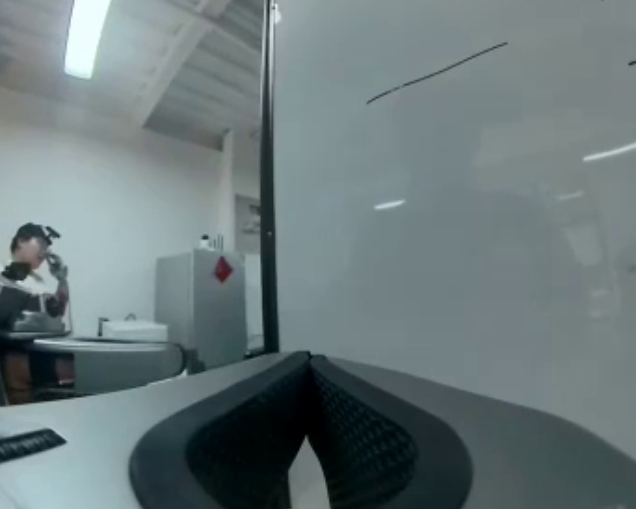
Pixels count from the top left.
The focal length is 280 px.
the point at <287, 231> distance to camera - 0.30 meters
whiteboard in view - yes
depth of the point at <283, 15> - 0.34 meters
